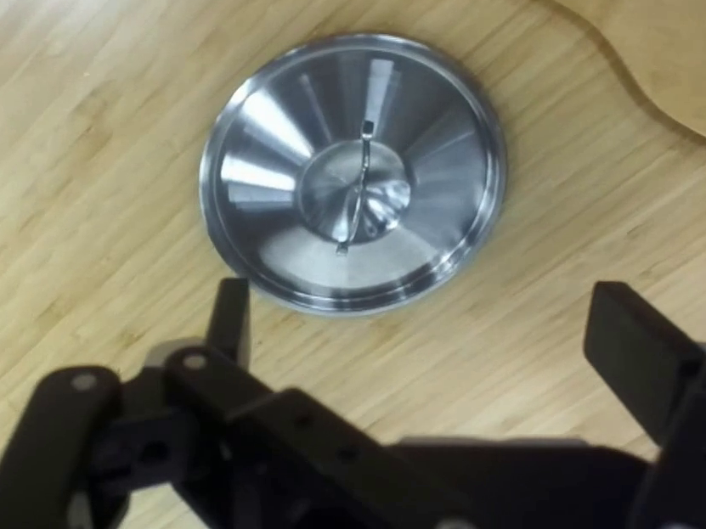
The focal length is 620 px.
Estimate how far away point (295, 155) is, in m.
0.234
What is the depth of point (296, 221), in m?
0.248
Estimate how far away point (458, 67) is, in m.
0.223
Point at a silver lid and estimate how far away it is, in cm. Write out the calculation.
Location: (307, 256)
Endpoints: (275, 297), (434, 49)
Size in the image = √((434 - 275)² + (297 - 49)²) = 295 px
Physical size ≈ 11.8 cm
Distance = focal length · physical size / size in the image = 620 · 11.8 / 295 = 24.8 cm
